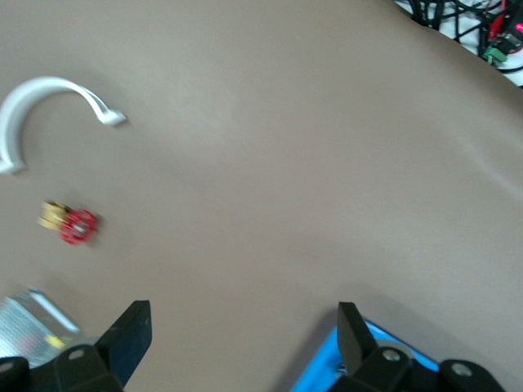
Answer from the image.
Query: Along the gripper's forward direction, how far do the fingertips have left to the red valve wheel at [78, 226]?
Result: 10.8in
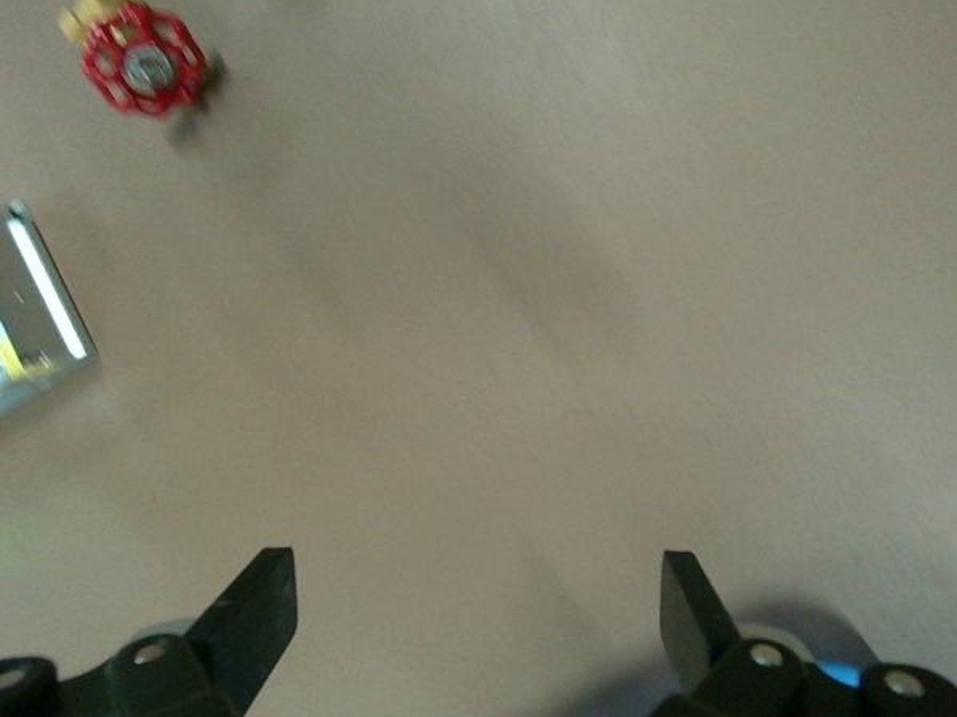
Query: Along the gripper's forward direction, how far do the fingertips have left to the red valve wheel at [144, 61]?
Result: 5.1in
